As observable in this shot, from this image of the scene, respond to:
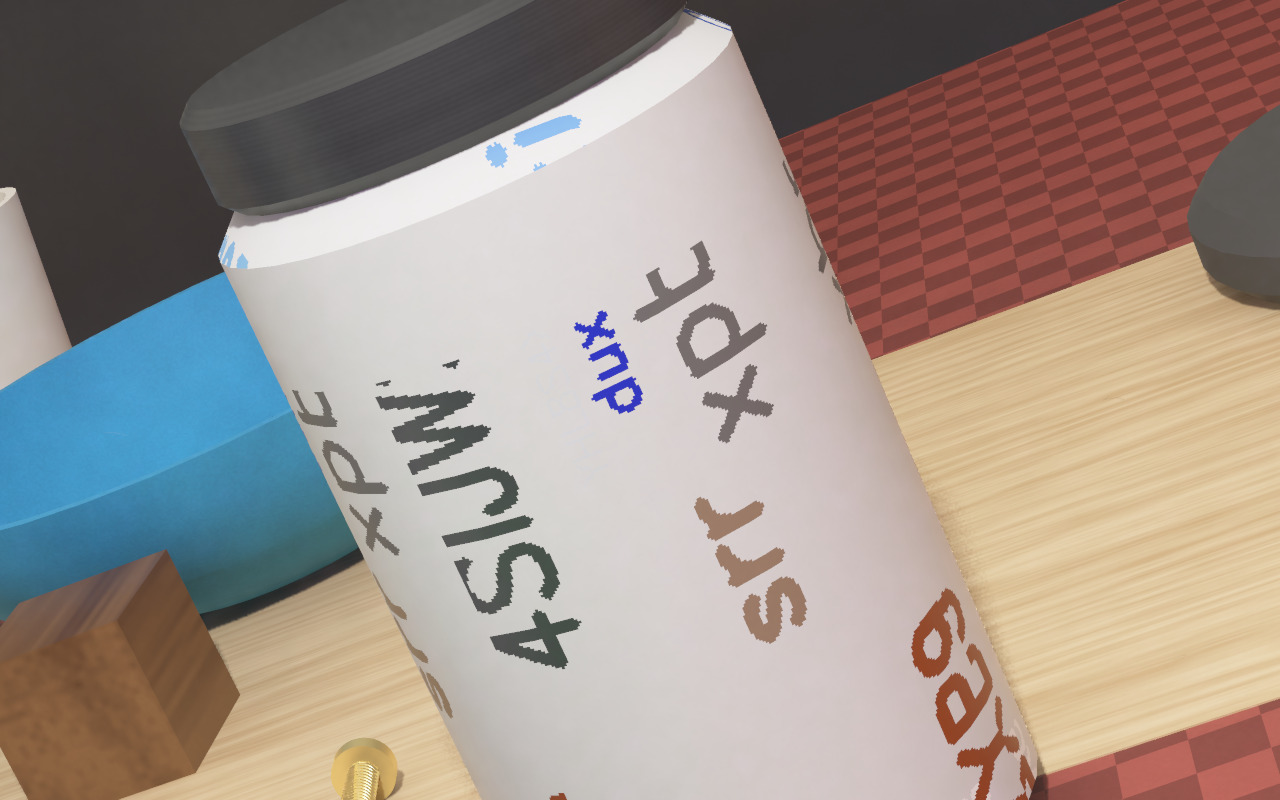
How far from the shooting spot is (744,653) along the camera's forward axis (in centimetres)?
37.5

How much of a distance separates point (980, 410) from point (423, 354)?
0.231 m

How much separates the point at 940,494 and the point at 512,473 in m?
0.189

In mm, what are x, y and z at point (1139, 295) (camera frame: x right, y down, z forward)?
(101, -21, 600)

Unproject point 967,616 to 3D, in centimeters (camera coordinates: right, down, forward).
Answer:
(4.4, 2.9, 40.2)

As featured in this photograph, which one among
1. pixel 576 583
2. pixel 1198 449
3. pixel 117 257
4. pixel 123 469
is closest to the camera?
pixel 576 583

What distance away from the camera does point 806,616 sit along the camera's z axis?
37.8 cm

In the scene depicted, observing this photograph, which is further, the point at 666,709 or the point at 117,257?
the point at 117,257

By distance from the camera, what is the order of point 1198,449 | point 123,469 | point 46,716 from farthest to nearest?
point 123,469
point 46,716
point 1198,449

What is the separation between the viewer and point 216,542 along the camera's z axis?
2.014ft

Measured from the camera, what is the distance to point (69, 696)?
1.864ft

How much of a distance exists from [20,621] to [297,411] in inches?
8.61

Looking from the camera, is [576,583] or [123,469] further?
[123,469]

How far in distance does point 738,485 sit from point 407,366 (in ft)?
0.145

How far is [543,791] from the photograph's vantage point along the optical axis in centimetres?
38.9

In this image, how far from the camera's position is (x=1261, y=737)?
407 mm

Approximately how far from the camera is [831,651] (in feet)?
1.246

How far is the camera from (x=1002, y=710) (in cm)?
40.5

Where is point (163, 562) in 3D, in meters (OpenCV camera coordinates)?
(-0.095, 0.032, 0.590)

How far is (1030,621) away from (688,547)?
119mm

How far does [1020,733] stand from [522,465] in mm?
88

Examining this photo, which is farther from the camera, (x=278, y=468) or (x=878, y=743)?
(x=278, y=468)

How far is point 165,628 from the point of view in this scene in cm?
58.0
